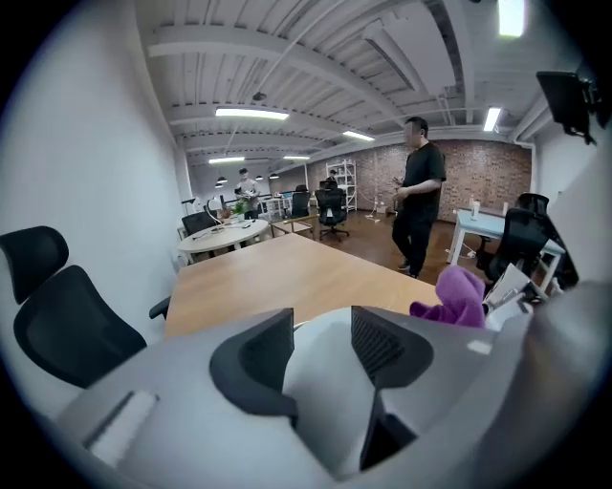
In this picture, how far from the camera is the spot at pixel (398, 351) in cm? Number only.
Answer:
5.4
Identify whichever of the spot at pixel (225, 340) and the spot at pixel (366, 355) lies farther from the camera.
Answer:
spot at pixel (366, 355)
Give the depth of the spot at pixel (272, 352) relative to the camera. Measure in cm. Number only.
Answer:
7.3
